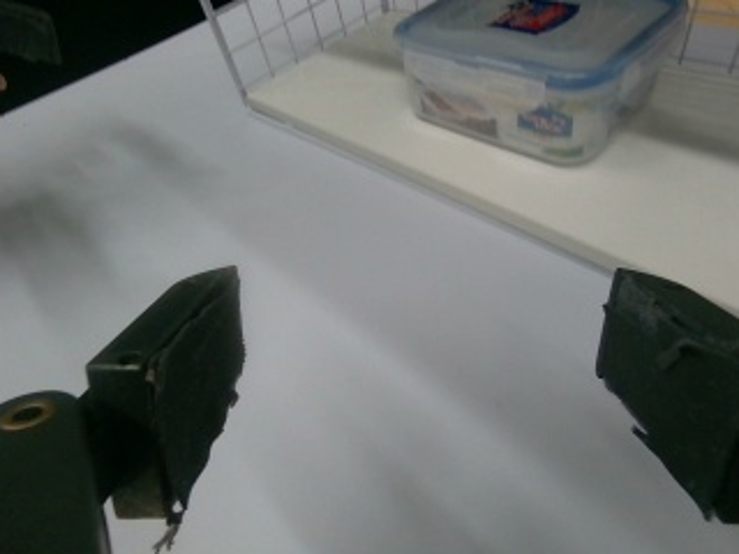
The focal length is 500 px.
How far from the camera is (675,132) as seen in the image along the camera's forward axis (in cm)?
24.7

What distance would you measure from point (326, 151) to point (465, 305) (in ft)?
0.515

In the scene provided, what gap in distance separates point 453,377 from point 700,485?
0.124 metres

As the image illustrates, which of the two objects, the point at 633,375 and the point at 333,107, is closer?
the point at 633,375

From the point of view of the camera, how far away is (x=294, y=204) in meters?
0.290

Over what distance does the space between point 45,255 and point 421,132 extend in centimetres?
23.8

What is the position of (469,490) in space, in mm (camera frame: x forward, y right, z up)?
(165, 33, -70)

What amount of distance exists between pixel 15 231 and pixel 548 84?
0.333 metres

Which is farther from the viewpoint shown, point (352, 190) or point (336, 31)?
point (336, 31)

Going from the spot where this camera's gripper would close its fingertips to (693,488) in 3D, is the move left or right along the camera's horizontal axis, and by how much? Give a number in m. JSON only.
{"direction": "right", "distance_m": 0.039}

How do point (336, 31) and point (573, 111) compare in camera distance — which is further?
point (336, 31)

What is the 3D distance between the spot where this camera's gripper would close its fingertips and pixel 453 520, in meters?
0.088

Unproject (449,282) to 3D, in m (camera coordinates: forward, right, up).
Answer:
(0.228, 0.036, -0.003)

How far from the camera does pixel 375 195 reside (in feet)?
0.926

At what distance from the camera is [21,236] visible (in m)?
0.321

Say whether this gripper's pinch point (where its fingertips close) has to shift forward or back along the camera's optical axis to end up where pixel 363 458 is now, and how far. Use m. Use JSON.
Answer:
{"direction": "forward", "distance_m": 0.067}

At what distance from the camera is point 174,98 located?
0.423m

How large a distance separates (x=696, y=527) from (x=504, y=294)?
0.104 meters

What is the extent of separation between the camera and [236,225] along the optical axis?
28.8 centimetres

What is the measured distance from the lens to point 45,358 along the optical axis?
0.243m

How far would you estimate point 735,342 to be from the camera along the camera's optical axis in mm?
68

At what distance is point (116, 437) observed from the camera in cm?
6.6

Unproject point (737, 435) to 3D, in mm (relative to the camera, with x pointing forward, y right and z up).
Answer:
(66, 49, -21)

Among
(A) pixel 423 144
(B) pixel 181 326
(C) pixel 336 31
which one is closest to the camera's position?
(B) pixel 181 326

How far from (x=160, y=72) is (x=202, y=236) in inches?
10.53

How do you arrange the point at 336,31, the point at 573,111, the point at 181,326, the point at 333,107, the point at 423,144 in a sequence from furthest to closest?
the point at 336,31 > the point at 333,107 > the point at 423,144 > the point at 573,111 > the point at 181,326

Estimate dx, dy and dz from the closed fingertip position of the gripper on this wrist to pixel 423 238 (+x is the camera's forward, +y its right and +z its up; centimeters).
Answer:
(13.8, 1.8, 2.5)
